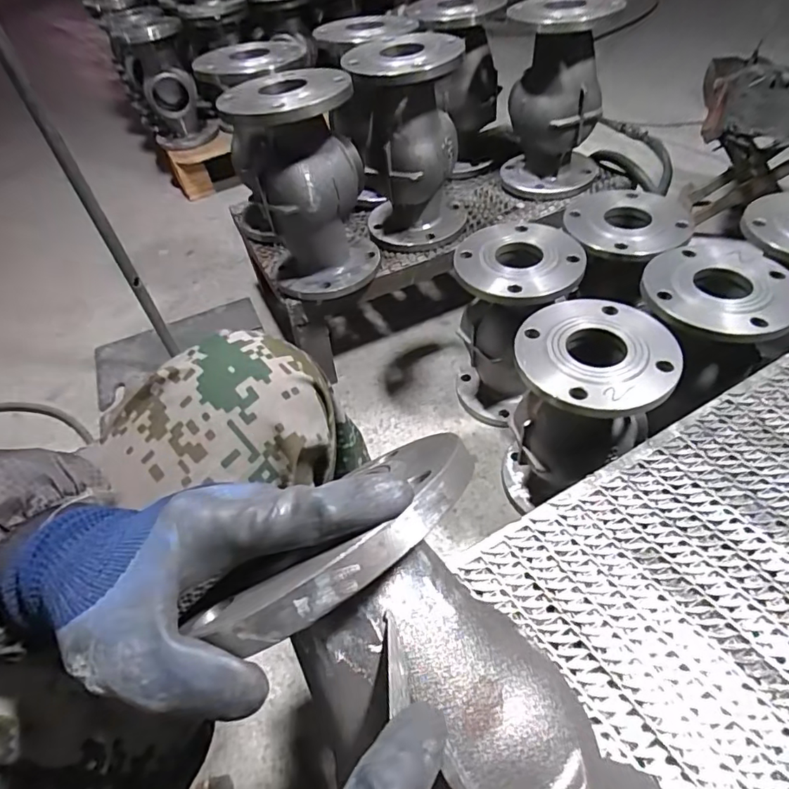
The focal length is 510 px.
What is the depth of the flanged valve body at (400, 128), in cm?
80.6
